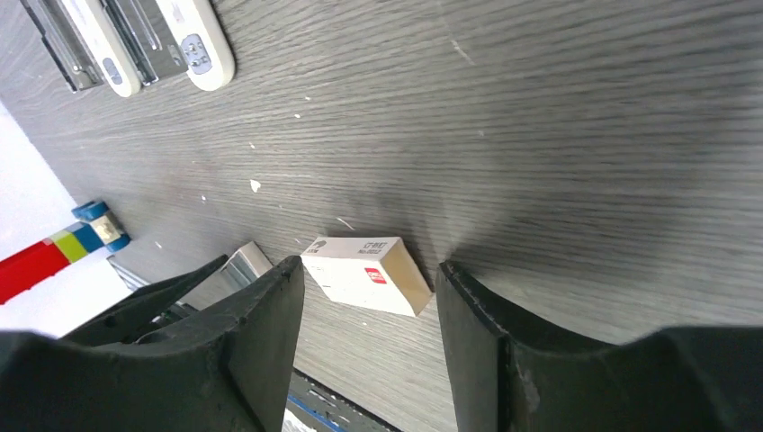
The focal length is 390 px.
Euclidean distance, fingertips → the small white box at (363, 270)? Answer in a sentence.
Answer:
The Euclidean distance from the gripper fingertips to the small white box at (363, 270) is 4 mm.
